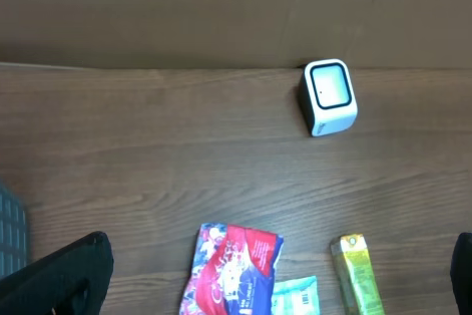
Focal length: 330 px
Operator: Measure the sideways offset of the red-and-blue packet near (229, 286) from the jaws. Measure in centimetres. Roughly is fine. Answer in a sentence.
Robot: The off-center distance of the red-and-blue packet near (229, 286) from the gripper centerline is 6 cm left.
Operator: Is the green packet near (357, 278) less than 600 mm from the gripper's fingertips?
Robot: yes
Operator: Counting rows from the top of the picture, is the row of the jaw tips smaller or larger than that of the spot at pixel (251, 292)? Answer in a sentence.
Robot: The row number is smaller for the jaw tips.
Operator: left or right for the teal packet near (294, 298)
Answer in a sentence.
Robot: To line up with the teal packet near (294, 298), the gripper must shift right.
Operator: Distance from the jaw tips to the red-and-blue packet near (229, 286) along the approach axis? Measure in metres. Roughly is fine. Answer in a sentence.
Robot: The axial distance from the jaws to the red-and-blue packet near (229, 286) is 0.23 m.
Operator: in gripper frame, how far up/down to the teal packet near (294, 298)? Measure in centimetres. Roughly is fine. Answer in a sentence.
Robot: For the arm to point straight at the teal packet near (294, 298), its up/down shift in the end effector's frame is 36 cm down.
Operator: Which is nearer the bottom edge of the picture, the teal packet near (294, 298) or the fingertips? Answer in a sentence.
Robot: The teal packet near (294, 298) is nearer the bottom of the picture than the fingertips.
